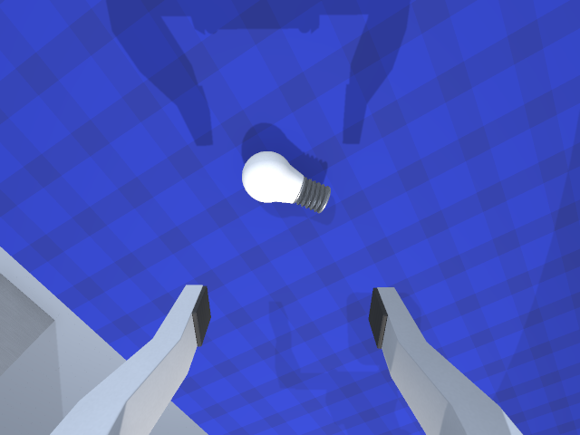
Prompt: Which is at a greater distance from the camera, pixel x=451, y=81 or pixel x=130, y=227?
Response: Pixel x=130, y=227

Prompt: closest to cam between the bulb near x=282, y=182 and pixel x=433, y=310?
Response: The bulb near x=282, y=182

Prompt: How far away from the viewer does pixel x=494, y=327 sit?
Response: Around 23.4 centimeters

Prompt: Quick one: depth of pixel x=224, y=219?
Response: Around 19.4 centimeters

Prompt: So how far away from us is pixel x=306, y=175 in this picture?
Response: Around 18.4 centimeters

